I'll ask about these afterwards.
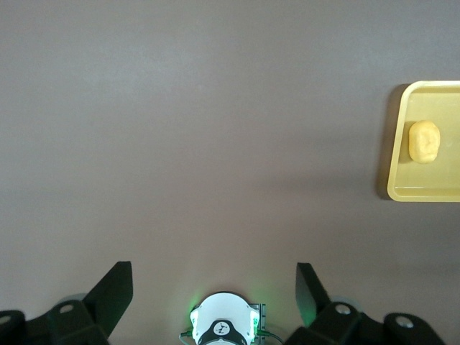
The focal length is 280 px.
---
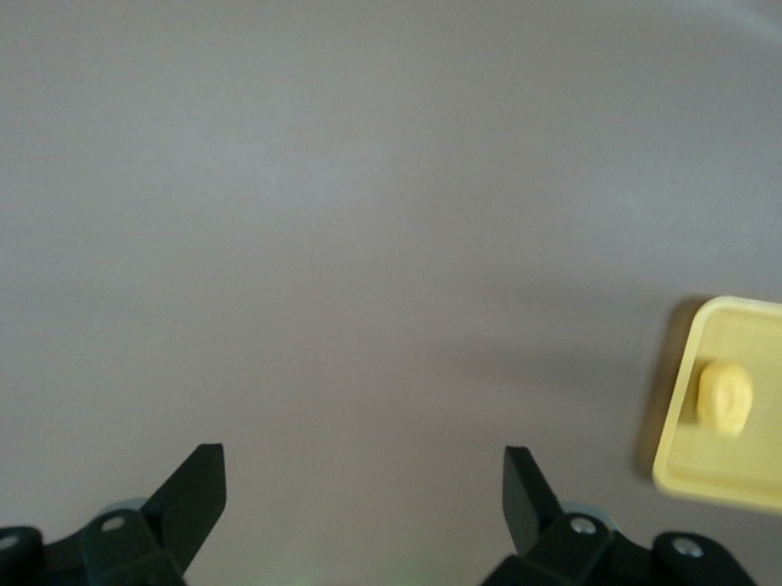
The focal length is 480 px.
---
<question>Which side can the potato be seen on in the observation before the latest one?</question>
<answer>right</answer>
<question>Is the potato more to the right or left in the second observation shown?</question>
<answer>right</answer>
